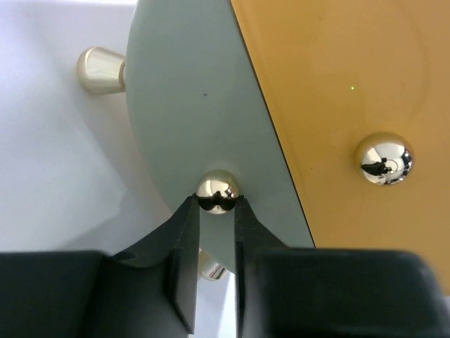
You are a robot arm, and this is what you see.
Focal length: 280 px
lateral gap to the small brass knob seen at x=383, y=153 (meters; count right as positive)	+0.07
